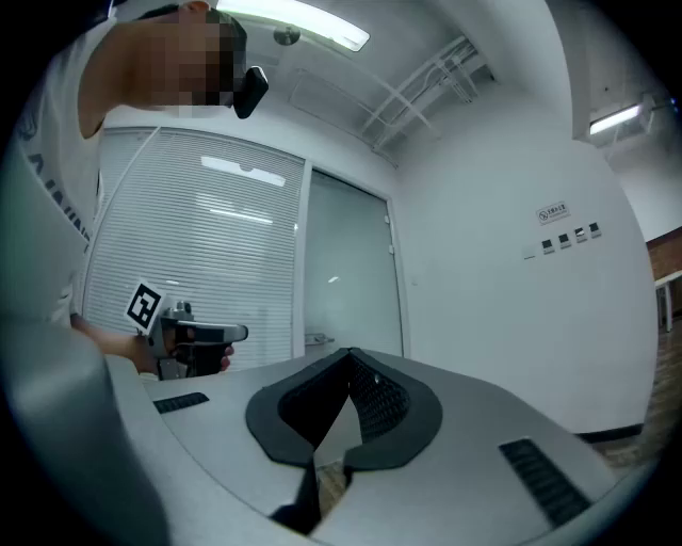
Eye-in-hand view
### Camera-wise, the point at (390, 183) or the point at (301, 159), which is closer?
The point at (301, 159).

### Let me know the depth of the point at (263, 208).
0.89 metres.

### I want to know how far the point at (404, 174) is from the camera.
1.79 metres.

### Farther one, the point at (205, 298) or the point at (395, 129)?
The point at (395, 129).

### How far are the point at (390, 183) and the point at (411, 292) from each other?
1.30 metres.

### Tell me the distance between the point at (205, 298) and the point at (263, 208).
0.61 metres.

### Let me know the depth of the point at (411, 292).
1.45 metres.

